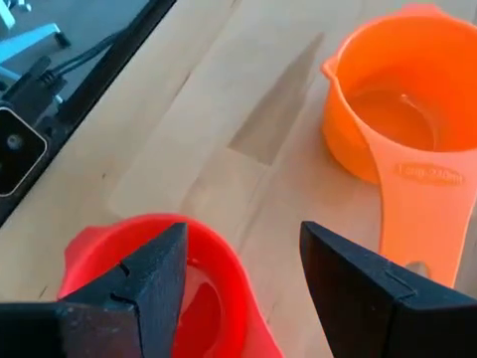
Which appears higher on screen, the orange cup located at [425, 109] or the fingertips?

The orange cup located at [425, 109] is higher in the picture.

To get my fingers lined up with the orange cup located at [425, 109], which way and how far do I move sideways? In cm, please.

Probably 11.7 cm right.

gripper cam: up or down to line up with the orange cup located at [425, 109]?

I'd say up.

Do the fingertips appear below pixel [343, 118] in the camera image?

Yes.

